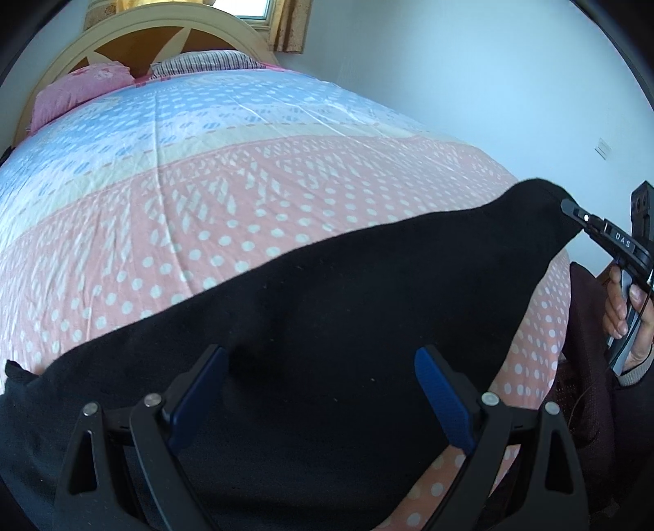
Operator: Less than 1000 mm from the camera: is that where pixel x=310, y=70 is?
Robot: no
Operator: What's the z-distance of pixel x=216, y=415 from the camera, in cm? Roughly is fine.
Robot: 10
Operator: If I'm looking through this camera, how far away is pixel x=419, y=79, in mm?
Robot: 1175
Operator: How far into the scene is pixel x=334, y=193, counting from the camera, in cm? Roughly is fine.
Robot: 24
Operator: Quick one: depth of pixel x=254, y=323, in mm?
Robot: 127
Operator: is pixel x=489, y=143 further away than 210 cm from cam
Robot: no
